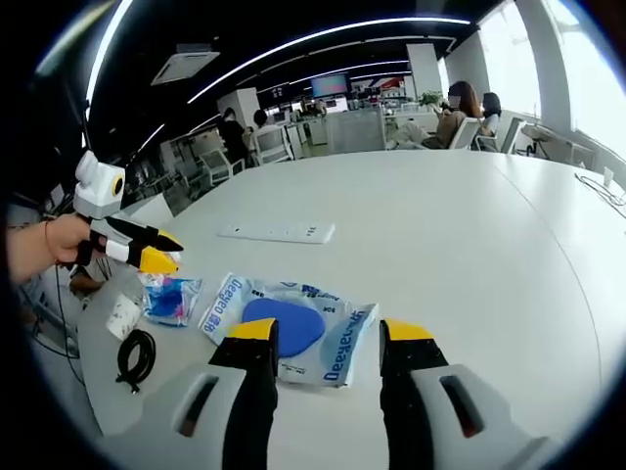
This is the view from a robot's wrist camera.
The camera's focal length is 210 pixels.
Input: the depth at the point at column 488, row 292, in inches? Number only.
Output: 7.5
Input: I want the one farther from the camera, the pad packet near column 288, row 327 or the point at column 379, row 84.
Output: point at column 379, row 84
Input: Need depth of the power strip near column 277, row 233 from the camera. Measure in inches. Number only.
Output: 16.6
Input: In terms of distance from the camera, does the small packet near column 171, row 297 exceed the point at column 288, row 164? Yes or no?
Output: No.
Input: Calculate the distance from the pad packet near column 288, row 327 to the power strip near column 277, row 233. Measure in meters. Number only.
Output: 0.236
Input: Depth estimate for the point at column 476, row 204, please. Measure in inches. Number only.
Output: 13.7
